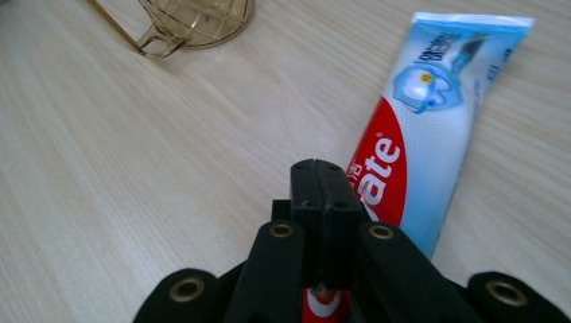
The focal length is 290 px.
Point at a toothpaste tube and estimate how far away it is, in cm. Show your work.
Location: (431, 121)
Edge pixels: (382, 96), (470, 134)
Size in pixels = sqrt((470 - 382)^2 + (134 - 96)^2) = 96 px
Real size ≈ 4.0 cm
Distance from the camera = focal length * real size / size in pixels = 290 * 4.0 / 96 = 12.1 cm
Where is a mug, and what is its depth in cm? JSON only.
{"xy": [195, 16], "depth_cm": 17.7}
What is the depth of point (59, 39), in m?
0.218
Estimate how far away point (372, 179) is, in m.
0.122
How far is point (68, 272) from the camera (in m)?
0.139
